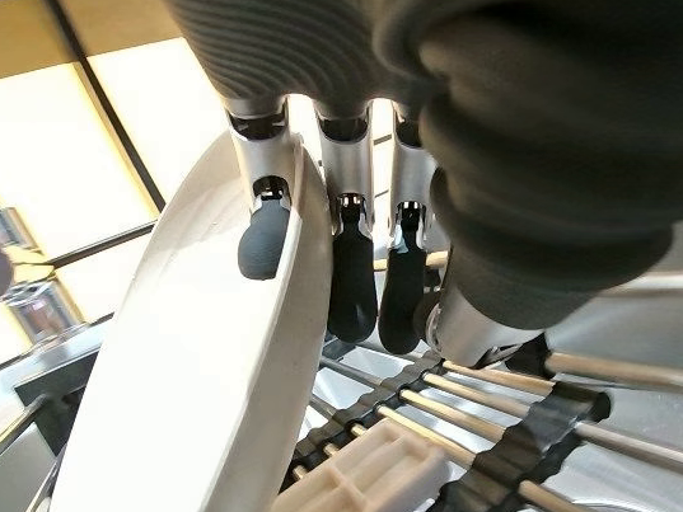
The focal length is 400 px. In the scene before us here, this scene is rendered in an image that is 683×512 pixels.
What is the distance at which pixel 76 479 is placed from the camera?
0.646ft

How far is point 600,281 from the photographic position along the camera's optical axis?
0.189ft

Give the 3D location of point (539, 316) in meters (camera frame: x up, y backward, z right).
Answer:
(-0.012, -0.077, 0.040)

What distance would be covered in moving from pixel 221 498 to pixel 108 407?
168mm

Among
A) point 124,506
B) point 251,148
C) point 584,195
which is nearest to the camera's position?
point 584,195

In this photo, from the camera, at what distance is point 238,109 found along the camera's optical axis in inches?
3.89

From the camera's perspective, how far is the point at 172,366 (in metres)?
0.21

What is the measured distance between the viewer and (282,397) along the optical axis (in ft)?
0.30

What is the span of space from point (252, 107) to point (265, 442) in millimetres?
77

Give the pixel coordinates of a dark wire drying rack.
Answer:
(490,477)

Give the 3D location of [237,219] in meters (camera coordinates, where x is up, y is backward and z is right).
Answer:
(0.019, -0.221, -0.055)

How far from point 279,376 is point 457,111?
0.07 m

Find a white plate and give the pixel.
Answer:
[197, 386]

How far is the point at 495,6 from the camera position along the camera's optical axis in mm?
47

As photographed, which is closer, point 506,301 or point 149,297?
point 506,301

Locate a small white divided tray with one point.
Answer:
[349, 489]

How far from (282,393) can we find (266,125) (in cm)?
6.5

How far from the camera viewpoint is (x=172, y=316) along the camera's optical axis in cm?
22.6

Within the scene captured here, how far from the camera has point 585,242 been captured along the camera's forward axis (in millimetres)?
56

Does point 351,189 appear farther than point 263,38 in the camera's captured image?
Yes
